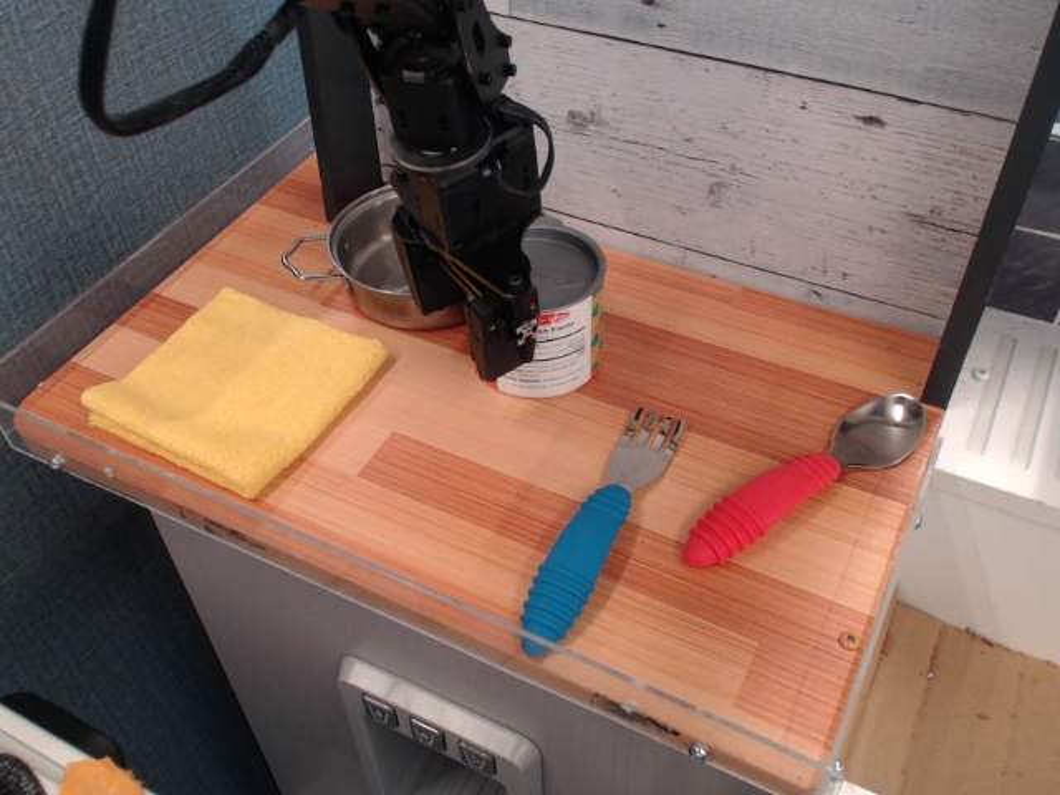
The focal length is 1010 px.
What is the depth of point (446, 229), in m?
0.41
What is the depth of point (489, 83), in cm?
37.3
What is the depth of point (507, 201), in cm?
41.5
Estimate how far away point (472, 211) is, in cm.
40.7
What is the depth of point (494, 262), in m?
0.41
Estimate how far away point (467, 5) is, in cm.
34.0
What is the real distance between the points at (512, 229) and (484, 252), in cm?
1.8
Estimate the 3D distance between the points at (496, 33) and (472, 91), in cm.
2.3
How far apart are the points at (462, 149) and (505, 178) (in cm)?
3.0
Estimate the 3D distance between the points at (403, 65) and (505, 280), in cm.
9.0
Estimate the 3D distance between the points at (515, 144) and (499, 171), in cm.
1.2
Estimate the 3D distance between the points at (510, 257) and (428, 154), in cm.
5.4
